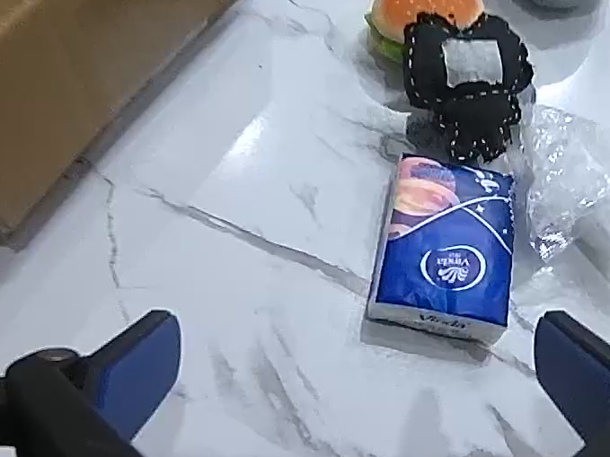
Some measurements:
(1) Is the blue tissue pack too wide for the jaws at an opening of 1 in? Return a boolean.
Solution: true
(2) Down or up in the picture: which way must the soft toy burger go to end up at the blue tissue pack?
Solution: down
(3) which way must the soft toy burger travel sideways to end up centred in the photo?
Solution: left
